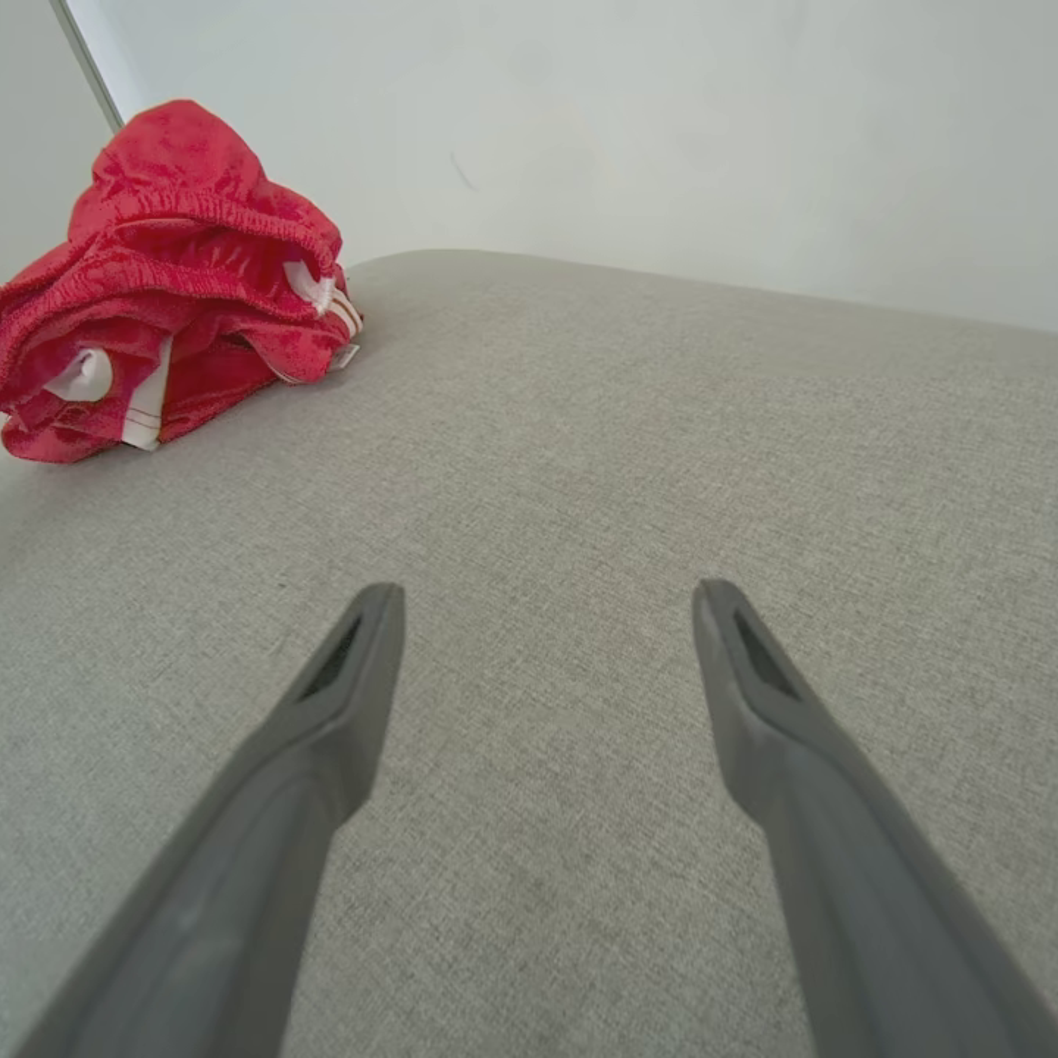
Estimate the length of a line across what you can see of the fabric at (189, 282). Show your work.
Actual size: about 19.1 cm
Edge pixels: (9, 450), (289, 190)
Size in the image = sqrt((289 - 9)^2 + (450 - 190)^2) = 382 px
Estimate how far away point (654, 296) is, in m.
0.381
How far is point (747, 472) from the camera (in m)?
0.246
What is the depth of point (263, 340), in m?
0.334
